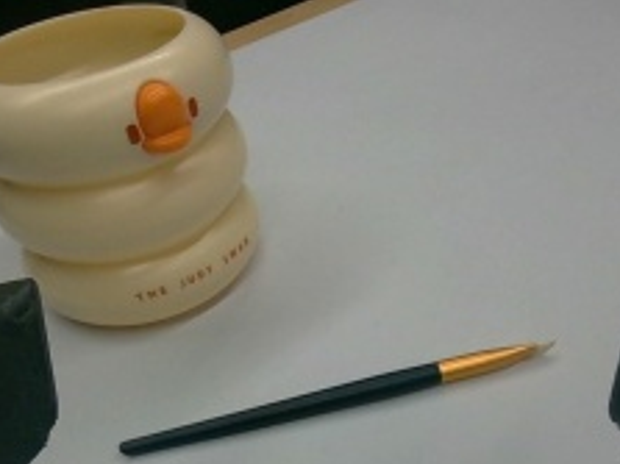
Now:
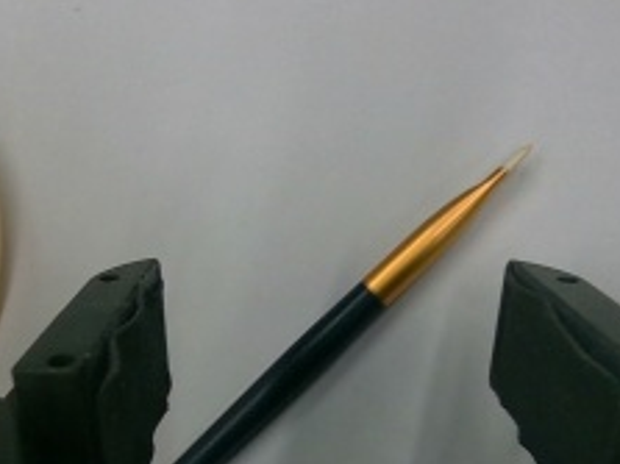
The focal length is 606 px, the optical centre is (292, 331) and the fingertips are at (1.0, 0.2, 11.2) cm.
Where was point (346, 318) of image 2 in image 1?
[413, 378]
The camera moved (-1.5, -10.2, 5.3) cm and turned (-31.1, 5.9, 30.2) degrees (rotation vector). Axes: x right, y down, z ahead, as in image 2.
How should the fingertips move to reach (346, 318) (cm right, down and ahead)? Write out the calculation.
Match in image 1: (413, 378)
Lens distortion: small
With the camera's turn undone = (413, 378) rotated by (31.1, -5.9, -30.2) degrees = (277, -18)
Parallax in y = -18 - 318 = -336 px
Pixels from centre = -18 - 331 = -349 px
Depth = (focal length · move down - pixels from centre · move ahead) / parallax = (606 · (-10.2) - (-349) · 5.3) / (-336) = (-6181.2 - (-1849.7)) / (-336) = -4331.5 / (-336) = 12.9 cm
Right of the camera = (x - centre x) · depth / focal length = (346 - 292) · 12.9 / 606 = 1.1 cm
Down from the camera = (y - centre y) · depth / focal length = (318 - 331) · 12.9 / 606 = -0.3 cm
Offset = (right, down, depth) - fingertips = (1.1, -0.3, 12.9) - (1.0, 0.2, 11.2) = (0.1, -0.5, 1.7) cm
If I closed now, would that point be between the fingertips? no
